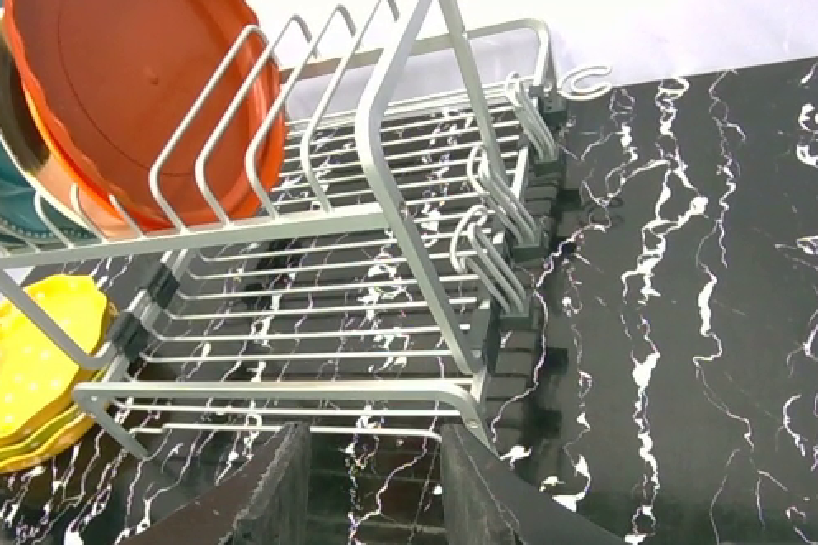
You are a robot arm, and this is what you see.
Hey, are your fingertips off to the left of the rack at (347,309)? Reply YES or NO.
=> NO
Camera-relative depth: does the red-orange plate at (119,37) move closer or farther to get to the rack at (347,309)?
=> Farther
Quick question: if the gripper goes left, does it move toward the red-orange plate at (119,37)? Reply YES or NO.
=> YES
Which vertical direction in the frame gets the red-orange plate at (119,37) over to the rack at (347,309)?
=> Down
